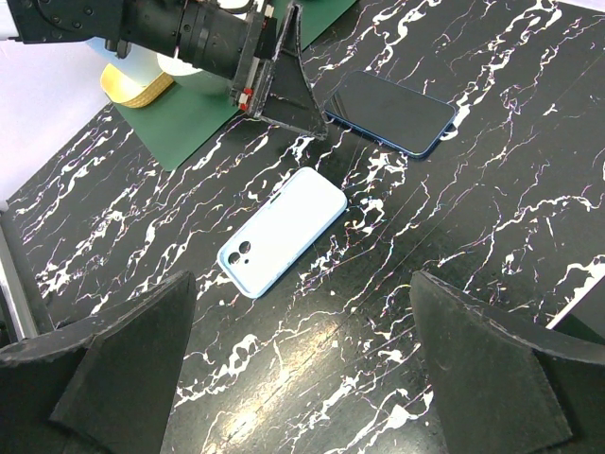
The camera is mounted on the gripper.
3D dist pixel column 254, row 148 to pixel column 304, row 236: 15.6 centimeters
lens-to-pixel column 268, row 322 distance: 37.7 centimeters
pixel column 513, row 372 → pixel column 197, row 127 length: 53.8 centimeters
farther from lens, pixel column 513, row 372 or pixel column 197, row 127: pixel column 197, row 127
